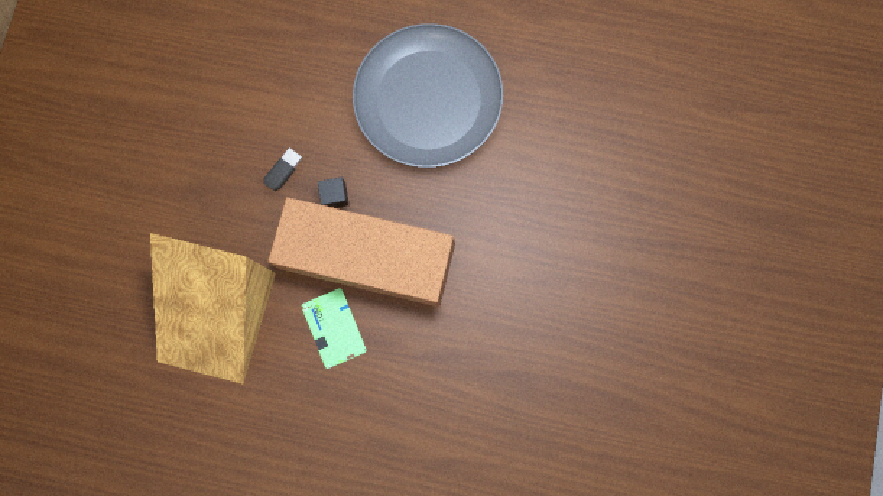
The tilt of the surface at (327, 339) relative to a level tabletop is 0 deg.
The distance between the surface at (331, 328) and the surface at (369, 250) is 11.9 centimeters.
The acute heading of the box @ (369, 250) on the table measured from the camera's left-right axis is 14 deg.
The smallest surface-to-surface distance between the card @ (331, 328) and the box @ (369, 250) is 0.6 centimeters.
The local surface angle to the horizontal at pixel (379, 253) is 0 deg.
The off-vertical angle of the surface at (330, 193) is 90 deg.
